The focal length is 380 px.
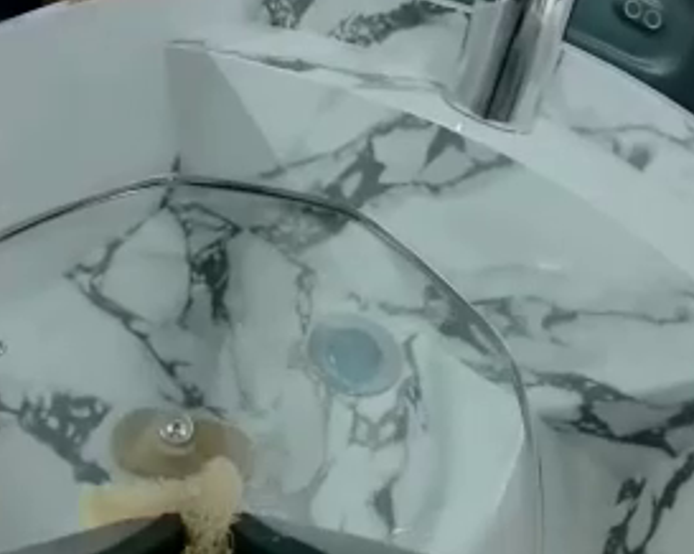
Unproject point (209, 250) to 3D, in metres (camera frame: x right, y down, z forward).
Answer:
(-0.099, -0.021, 0.273)

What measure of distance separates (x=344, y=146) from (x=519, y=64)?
94 millimetres

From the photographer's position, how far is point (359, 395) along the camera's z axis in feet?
0.72

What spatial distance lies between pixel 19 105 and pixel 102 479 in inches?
8.17

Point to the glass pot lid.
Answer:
[151,296]

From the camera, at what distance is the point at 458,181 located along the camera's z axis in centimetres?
19.3

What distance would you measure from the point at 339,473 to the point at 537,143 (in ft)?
0.62

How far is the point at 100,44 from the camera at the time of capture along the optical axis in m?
0.18

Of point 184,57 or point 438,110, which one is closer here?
point 438,110

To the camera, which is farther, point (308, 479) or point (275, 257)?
point (275, 257)

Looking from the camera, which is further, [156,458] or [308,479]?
[308,479]

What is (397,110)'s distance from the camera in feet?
0.61

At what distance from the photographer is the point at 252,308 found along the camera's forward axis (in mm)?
244

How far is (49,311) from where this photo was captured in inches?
7.86

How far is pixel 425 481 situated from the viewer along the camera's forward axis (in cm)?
19.6

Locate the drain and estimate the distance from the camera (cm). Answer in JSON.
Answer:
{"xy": [354, 354], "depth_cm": 24.0}

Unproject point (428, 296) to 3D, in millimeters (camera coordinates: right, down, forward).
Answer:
(49, 11, 242)

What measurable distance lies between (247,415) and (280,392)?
0.078 ft

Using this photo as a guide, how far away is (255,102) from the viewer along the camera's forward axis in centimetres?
22.3
